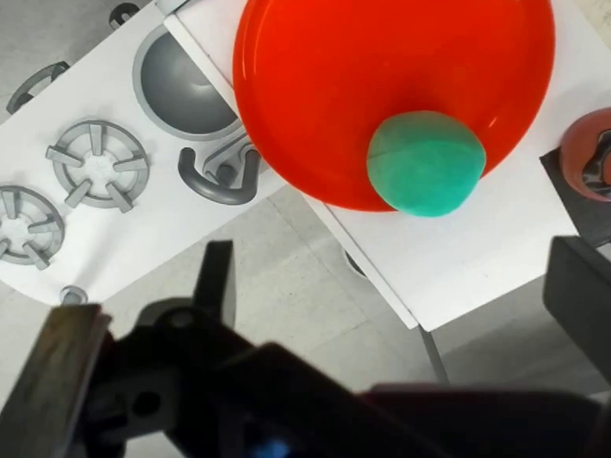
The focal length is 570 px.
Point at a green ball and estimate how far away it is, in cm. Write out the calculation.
Pixel: (425, 164)
Opposite edges: (369, 145), (478, 182)
Size in the image = sqrt((478 - 369)^2 + (182 - 145)^2) = 115 px
True size ≈ 6.6 cm
Depth = focal length * true size / size in the image = 570 * 6.6 / 115 = 32.7 cm
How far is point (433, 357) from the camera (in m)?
1.419
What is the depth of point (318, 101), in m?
0.356
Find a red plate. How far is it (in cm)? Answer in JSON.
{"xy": [392, 19], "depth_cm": 33.0}
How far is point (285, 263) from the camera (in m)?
1.423
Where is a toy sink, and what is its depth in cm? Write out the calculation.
Pixel: (185, 84)
Opposite edges: (139, 49), (211, 139)
Size in the image = sqrt((211 - 139)^2 + (139 - 49)^2) = 115 px
True size ≈ 14.7 cm
Depth = focal length * true size / size in the image = 570 * 14.7 / 115 = 72.9 cm
